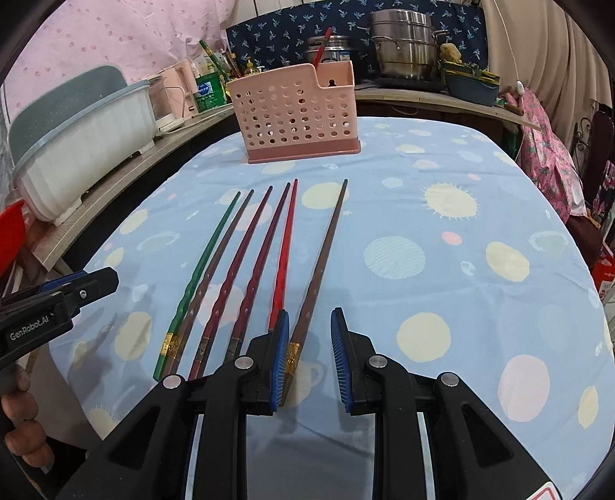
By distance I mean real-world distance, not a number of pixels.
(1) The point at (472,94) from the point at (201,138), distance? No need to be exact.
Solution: ~91 cm
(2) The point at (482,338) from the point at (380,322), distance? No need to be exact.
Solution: ~7 cm
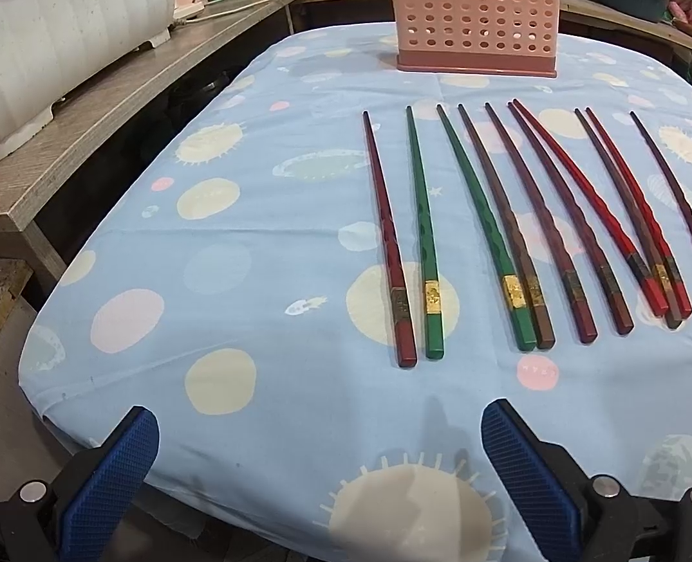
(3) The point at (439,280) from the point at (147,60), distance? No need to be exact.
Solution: ~43 cm
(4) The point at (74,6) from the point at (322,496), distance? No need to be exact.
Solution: ~47 cm
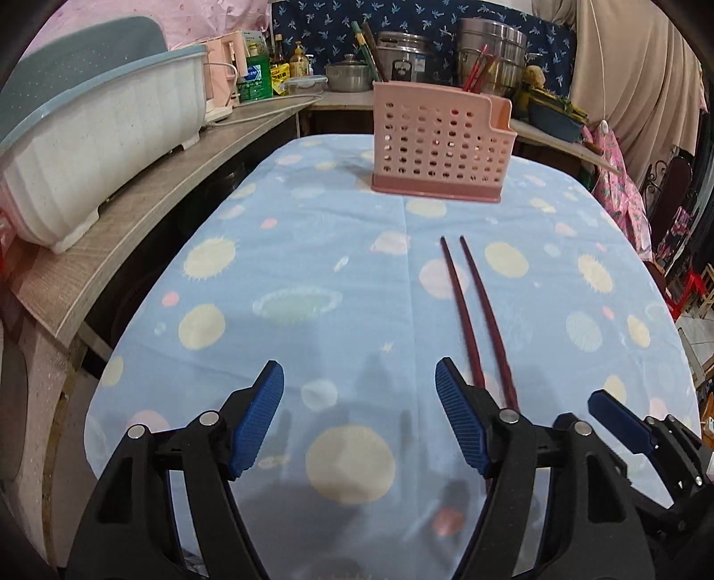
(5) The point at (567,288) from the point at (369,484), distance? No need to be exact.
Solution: ~26 cm
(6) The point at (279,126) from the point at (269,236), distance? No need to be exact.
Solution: ~52 cm
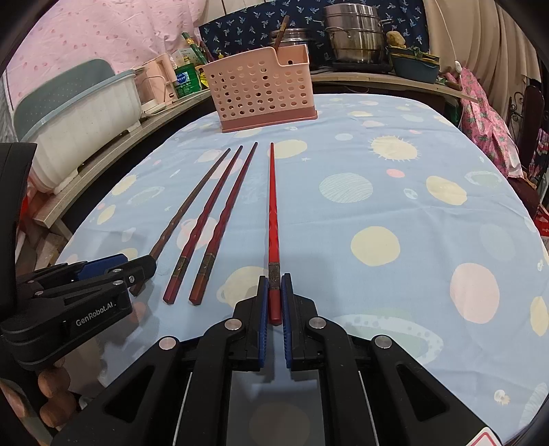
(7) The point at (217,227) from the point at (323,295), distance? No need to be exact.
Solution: ~10 cm
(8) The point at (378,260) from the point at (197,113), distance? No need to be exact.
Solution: ~78 cm
